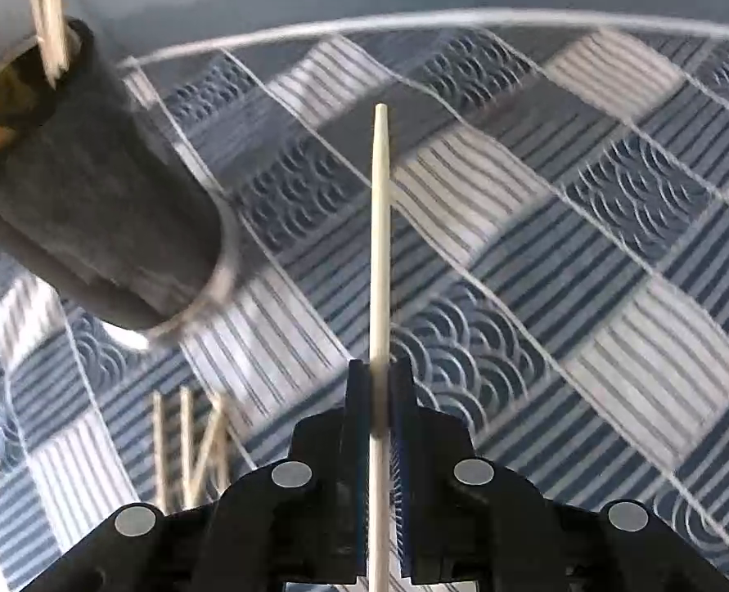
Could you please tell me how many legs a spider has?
A spider has eight legs.
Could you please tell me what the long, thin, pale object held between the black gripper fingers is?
A thin wooden stick
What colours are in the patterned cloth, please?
The patterned cloth is blue and white.
Need depth of the surface at (222, 397) from the camera.
10 inches
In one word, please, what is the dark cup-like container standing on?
Cloth
What distance is there between the tabletop @ (697, 280) and the surface at (95, 492)?
14 inches
